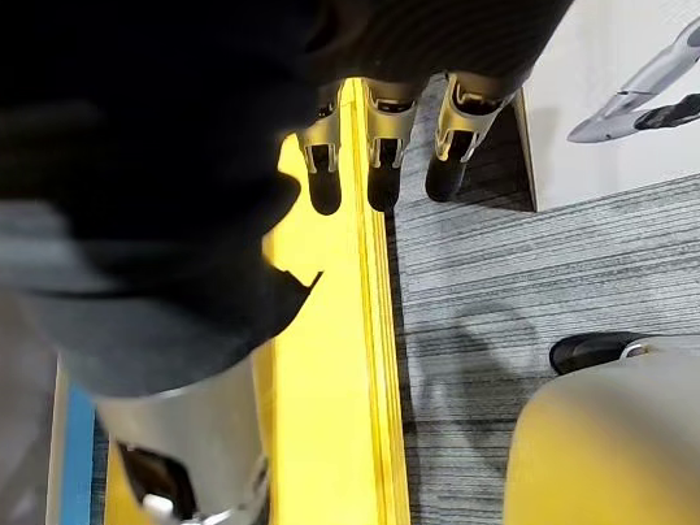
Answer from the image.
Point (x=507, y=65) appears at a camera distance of 70 mm.
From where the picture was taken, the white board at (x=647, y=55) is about 257 mm away.
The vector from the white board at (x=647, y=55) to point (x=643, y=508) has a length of 278 mm.
